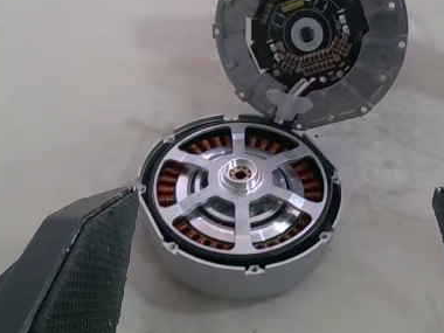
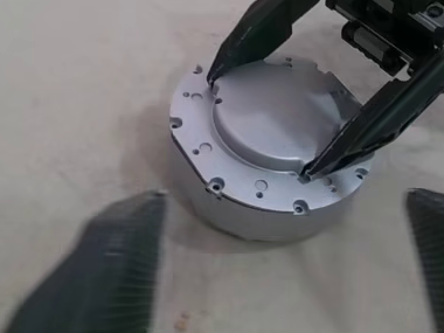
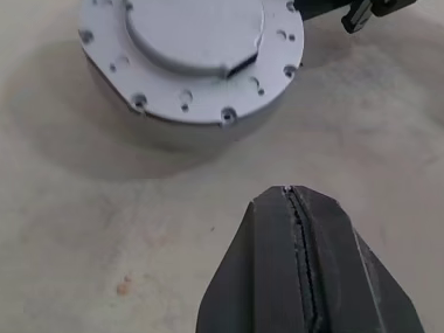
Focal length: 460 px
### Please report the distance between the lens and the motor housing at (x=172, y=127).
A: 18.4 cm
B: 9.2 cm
A

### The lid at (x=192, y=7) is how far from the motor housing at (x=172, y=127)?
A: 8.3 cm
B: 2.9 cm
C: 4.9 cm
C

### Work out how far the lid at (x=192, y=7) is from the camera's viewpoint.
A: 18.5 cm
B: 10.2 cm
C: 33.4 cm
A

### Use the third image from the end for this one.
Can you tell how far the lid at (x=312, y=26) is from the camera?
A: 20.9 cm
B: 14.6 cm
A

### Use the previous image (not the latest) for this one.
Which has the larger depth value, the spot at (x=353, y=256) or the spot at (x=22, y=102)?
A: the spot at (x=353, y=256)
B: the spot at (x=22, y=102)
B

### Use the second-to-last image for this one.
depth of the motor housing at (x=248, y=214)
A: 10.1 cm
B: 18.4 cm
B

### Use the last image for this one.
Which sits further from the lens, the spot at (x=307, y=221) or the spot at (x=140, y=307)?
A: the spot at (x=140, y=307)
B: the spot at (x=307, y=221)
A

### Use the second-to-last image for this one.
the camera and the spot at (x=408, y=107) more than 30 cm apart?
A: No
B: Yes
A

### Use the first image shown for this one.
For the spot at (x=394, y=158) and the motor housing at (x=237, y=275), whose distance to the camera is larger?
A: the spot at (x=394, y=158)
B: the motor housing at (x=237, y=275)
A

